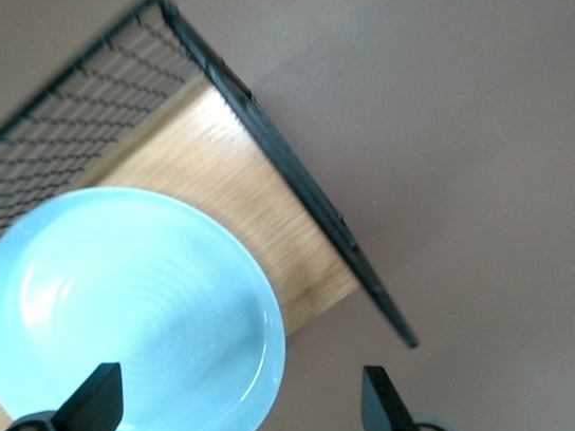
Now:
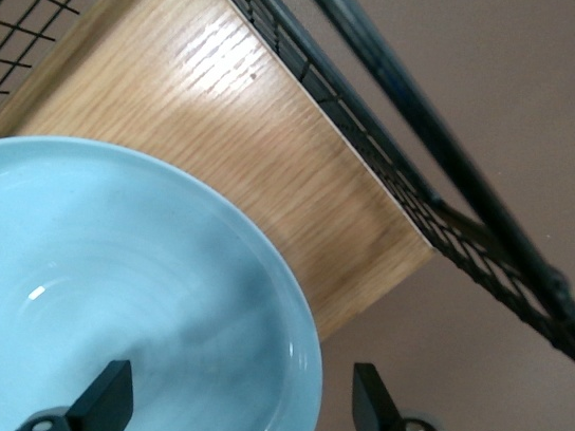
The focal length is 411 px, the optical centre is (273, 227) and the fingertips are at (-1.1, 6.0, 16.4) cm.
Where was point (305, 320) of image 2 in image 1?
[276, 316]
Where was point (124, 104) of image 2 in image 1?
[172, 167]
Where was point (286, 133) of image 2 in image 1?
[272, 195]
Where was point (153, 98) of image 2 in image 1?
[191, 166]
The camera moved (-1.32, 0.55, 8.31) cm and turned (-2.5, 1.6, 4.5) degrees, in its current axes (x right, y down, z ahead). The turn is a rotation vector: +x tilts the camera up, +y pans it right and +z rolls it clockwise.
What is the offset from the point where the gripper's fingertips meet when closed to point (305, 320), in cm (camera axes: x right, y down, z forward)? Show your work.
Match in image 1: (276, 316)
Lens distortion: small
Without the rotation = (276, 316) rotated by (2.5, -1.6, -4.5) degrees = (271, 297)
Disparity in x = 271 - 305 = -34 px
Pixels from centre = 271 - 273 = -2 px
Depth = (focal length * move right - pixels from centre * move ahead) / disparity = (411 * (-1.32) - (-2) * 8.31) / (-34) = (-542.52 - (-16.62)) / (-34) = -525.9 / (-34) = 15.5 cm
Right of the camera = (x - centre x) * depth / focal length = (305 - 273) * 15.5 / 411 = 1.2 cm
Down from the camera = (y - centre y) * depth / focal length = (320 - 227) * 15.5 / 411 = 3.5 cm
Offset = (right, down, depth) - fingertips = (1.2, 3.5, 15.5) - (-1.1, 6.0, 16.4) = (2.3, -2.5, -0.9) cm
Would the fingertips close on that exact spot? no
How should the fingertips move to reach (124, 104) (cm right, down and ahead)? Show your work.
Match in image 1: (172, 167)
Lens distortion: small
Without the rotation = (172, 167) rotated by (2.5, -1.6, -4.5) degrees = (154, 157)
Disparity in y = 157 - 104 = 53 px
Pixels from centre = 157 - 227 = -70 px
Depth = (focal length * move down - pixels from centre * move ahead) / disparity = (411 * 0.55 - (-70) * 8.31) / 53 = (226.05 - (-581.7)) / 53 = 807.75 / 53 = 15.2 cm
Right of the camera = (x - centre x) * depth / focal length = (124 - 273) * 15.2 / 411 = -5.5 cm
Down from the camera = (y - centre y) * depth / focal length = (104 - 227) * 15.2 / 411 = -4.5 cm
Offset = (right, down, depth) - fingertips = (-5.5, -4.5, 15.2) - (-1.1, 6.0, 16.4) = (-4.4, -10.5, -1.2) cm
Would the fingertips close on that exact spot? no
